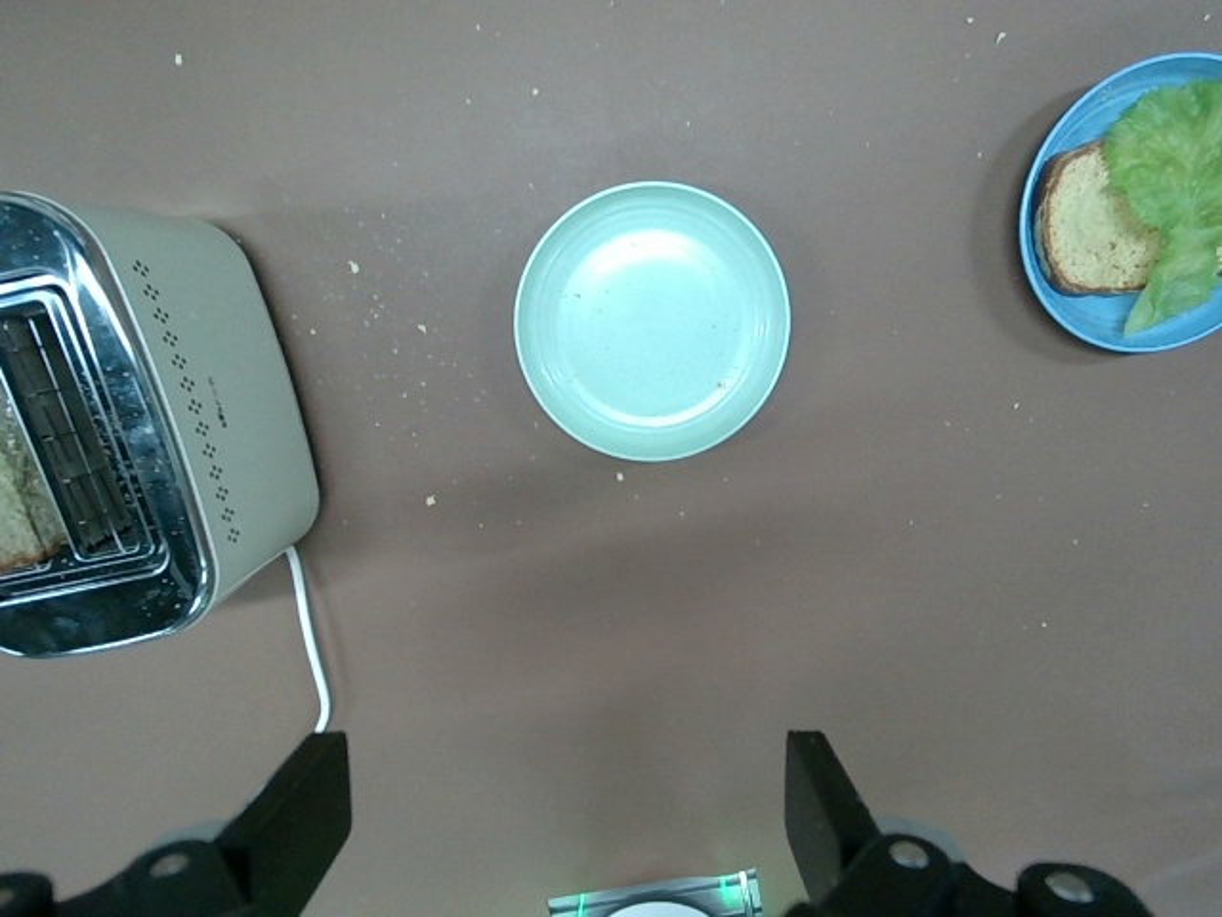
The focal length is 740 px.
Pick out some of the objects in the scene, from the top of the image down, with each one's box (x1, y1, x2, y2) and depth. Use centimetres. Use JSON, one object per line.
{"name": "blue plate", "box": [1020, 52, 1222, 353], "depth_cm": 54.9}
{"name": "green lettuce leaf", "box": [1104, 80, 1222, 334], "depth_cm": 50.7}
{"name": "bread slice", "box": [1035, 141, 1161, 294], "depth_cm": 52.5}
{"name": "blue plate", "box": [516, 181, 790, 460], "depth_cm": 54.9}
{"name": "white toaster", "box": [0, 193, 319, 657], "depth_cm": 39.4}
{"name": "bread slice", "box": [0, 386, 67, 575], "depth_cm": 39.8}

